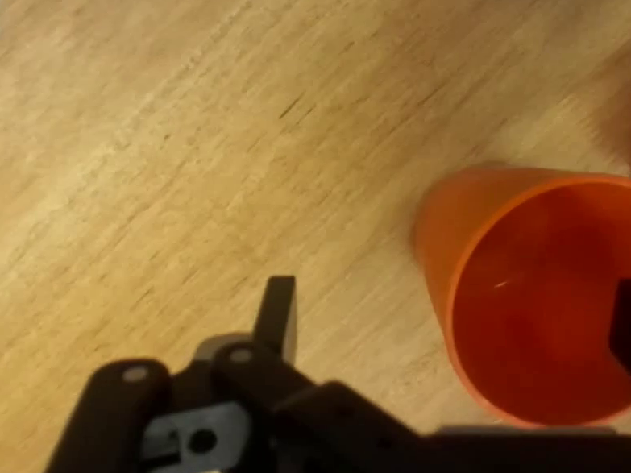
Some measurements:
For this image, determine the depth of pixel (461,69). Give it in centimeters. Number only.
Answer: 22.8
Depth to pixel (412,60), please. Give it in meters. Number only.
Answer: 0.226
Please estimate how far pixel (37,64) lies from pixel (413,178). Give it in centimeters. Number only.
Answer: 14.7
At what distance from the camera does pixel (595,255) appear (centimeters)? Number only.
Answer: 21.2
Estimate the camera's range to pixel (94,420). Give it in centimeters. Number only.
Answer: 9.8
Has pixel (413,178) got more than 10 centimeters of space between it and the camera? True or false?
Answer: True
